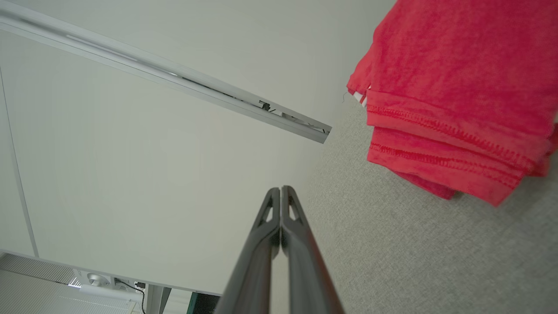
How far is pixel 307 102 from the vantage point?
68.6cm

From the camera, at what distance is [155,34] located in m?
0.590

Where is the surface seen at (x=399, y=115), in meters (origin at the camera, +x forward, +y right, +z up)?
(0.163, 0.093, 0.045)

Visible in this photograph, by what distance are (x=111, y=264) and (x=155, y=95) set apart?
0.834 metres

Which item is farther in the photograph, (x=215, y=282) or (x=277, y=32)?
(x=215, y=282)

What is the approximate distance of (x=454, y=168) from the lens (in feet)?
0.412

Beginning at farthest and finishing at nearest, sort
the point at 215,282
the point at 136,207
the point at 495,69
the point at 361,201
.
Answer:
the point at 215,282 → the point at 136,207 → the point at 361,201 → the point at 495,69

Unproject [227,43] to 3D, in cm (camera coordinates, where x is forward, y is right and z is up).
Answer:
(60.7, -14.5, 37.2)

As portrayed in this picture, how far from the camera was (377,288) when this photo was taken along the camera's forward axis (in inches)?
7.25

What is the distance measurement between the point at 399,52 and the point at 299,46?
1.680ft

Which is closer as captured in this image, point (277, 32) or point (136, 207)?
point (277, 32)

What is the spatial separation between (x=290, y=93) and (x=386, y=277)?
602 mm

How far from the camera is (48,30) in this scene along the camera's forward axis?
56.3 cm

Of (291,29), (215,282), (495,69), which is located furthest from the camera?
(215,282)

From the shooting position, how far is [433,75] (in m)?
0.152

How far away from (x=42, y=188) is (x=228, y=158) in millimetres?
730

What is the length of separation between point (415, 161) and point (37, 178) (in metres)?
1.167

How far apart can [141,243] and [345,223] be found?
0.977 m

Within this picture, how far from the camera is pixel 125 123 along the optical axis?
693mm

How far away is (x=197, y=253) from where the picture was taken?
3.138 feet

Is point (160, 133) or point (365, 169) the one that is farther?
point (160, 133)

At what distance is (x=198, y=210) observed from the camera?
85.5 cm

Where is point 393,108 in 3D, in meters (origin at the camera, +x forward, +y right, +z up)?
(0.169, 0.092, 0.052)
